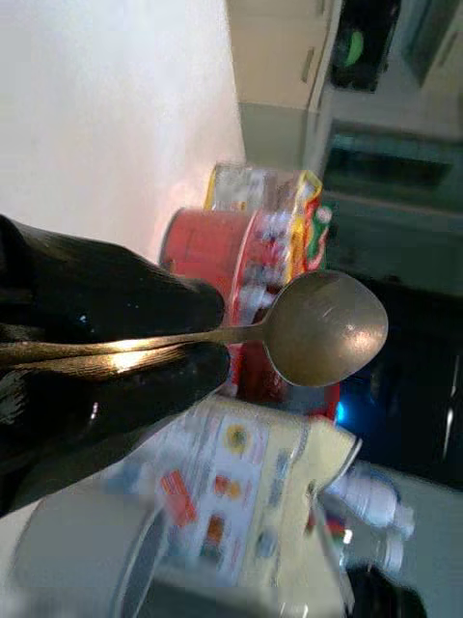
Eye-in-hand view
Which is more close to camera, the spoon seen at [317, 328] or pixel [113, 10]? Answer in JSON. {"result": "spoon seen at [317, 328]"}
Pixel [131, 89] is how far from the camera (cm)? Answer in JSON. {"result_cm": 27.3}
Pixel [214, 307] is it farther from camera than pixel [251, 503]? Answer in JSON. {"result": false}
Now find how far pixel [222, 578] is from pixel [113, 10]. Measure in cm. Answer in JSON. {"result_cm": 40.6}
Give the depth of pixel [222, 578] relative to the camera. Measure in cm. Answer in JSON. {"result_cm": 30.8}
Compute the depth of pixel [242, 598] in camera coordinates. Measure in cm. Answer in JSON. {"result_cm": 30.3}
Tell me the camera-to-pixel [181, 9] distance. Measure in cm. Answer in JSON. {"result_cm": 32.0}
